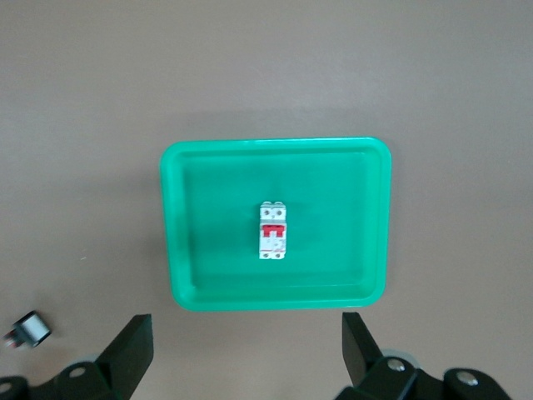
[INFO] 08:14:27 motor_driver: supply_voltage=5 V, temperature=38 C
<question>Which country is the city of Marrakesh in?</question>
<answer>Marrakesh is in Morocco.</answer>
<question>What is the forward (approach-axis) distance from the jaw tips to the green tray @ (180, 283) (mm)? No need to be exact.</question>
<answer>332</answer>
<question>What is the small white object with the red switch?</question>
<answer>It is a circuit breaker.</answer>
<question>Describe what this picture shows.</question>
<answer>A white and red circuit breaker sits in a green tray on a plain grey surface, with black gripper parts and a small dark and silver object near the bottom of the view.</answer>
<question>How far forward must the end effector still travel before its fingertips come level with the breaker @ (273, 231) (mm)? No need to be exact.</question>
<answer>275</answer>
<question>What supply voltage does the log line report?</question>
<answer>The log line reports a supply voltage of 5 V.</answer>
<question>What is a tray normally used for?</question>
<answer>A tray is normally used for holding or carrying things.</answer>
